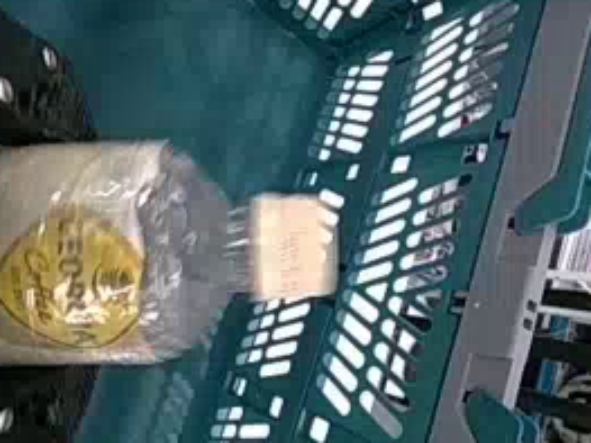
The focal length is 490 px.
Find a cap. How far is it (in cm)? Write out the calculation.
Location: (295, 246)
Edge pixels: (293, 194), (293, 300)
Size in the image = 300 - 194 = 106 px
Physical size ~ 3.3 cm
Distance = focal length * physical size / size in the image = 490 * 3.3 / 106 = 15.3 cm
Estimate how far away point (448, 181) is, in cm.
27.5
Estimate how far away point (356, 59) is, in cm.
40.9
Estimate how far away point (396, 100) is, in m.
0.338
